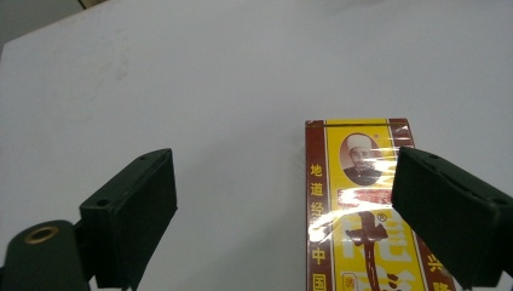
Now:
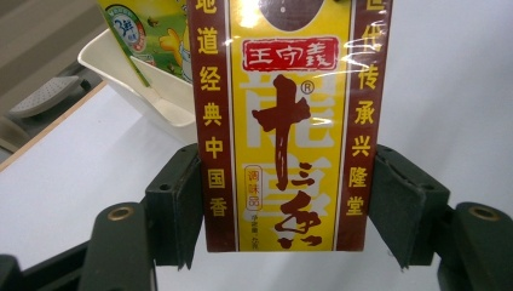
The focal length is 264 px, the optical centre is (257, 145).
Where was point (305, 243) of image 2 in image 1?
out of view
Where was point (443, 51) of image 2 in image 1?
out of view
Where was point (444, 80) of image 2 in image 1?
out of view
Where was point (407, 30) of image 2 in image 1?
out of view
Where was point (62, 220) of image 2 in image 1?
[216, 15]
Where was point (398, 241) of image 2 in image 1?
on the gripper
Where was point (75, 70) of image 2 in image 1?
out of view
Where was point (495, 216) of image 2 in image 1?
on the gripper
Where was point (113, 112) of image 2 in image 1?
out of view
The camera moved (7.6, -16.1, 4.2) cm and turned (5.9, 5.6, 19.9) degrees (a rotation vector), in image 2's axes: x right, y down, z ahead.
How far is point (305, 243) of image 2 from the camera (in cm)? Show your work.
Match in image 1: out of view, so can't triangulate
Depth by eye: about 8.7 cm
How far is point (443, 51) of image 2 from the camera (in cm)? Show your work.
Match in image 1: out of view, so can't triangulate
Depth by eye: about 24.5 cm
